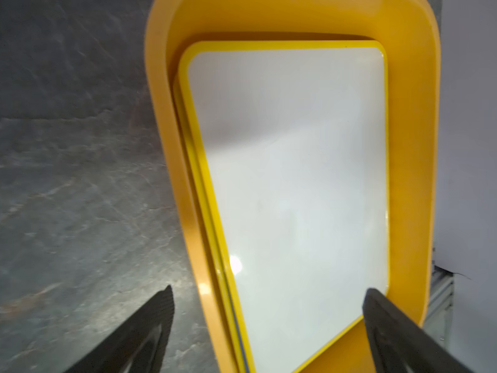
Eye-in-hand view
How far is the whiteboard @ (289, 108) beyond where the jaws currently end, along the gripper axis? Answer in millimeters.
~104 millimeters
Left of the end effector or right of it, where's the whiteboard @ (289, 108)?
Right
